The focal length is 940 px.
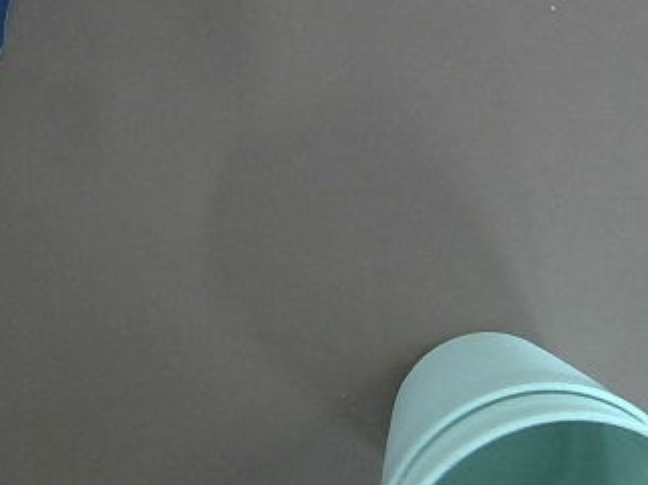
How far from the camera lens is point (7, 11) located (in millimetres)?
265

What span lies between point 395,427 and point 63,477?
10.2 centimetres

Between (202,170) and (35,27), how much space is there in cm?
6.1

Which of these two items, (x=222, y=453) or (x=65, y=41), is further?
(x=222, y=453)

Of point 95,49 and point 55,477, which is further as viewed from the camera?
point 55,477

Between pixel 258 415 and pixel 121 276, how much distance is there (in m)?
0.058

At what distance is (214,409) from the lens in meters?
0.288

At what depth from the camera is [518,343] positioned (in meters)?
0.273

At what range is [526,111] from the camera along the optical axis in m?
0.273

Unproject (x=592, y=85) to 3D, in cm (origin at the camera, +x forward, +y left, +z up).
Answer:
(27.2, -8.0, 4.7)

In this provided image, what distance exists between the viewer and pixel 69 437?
0.289 m

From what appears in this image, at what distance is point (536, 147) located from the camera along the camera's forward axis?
0.275m

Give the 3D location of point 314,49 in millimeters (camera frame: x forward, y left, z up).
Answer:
(268, 3, 56)

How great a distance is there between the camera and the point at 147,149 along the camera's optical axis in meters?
0.273

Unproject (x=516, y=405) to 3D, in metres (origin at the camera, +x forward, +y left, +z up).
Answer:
(0.215, -0.044, -0.037)

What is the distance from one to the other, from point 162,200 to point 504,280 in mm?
104

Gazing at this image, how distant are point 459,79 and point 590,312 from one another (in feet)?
0.272

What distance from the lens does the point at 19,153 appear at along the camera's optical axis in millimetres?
273

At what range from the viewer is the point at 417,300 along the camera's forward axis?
11.16 inches

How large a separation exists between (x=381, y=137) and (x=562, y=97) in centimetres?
5.6
